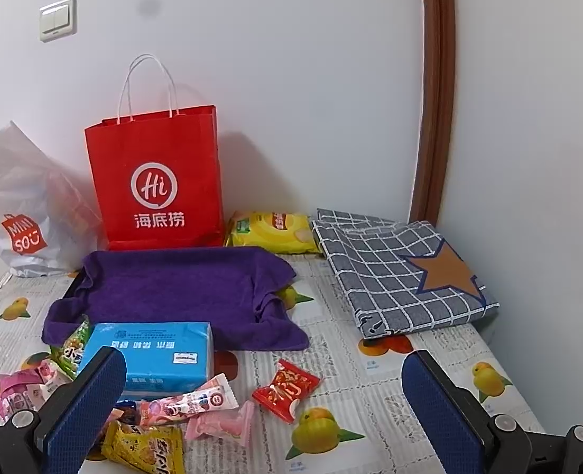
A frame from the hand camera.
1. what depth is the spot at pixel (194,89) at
I'd estimate 56.9 centimeters.
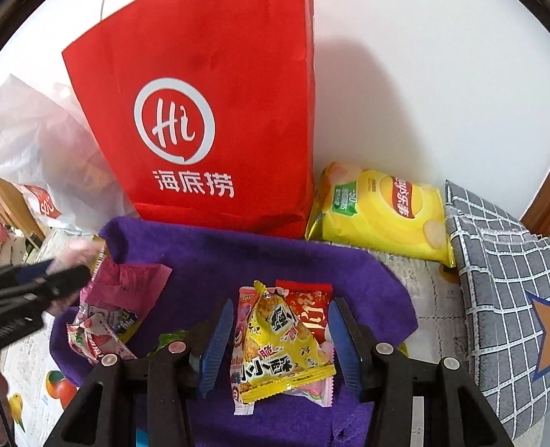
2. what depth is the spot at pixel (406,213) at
I'd estimate 23.7 centimeters.
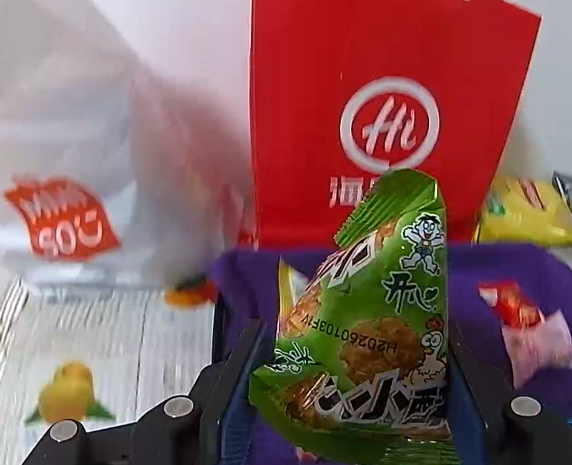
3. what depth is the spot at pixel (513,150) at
I'd estimate 47.8 centimeters.
